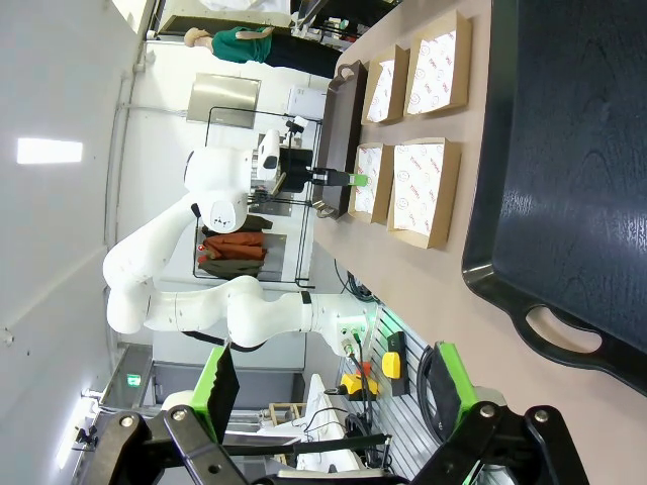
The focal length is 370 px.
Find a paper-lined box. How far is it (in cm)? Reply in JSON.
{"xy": [374, 161], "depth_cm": 66.6}
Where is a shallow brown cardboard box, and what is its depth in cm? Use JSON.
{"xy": [437, 237], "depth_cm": 46.6}
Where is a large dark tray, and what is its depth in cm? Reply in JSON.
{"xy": [556, 241], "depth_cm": 28.1}
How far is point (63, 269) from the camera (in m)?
2.668
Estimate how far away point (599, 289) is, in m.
0.231
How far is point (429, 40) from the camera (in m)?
0.490
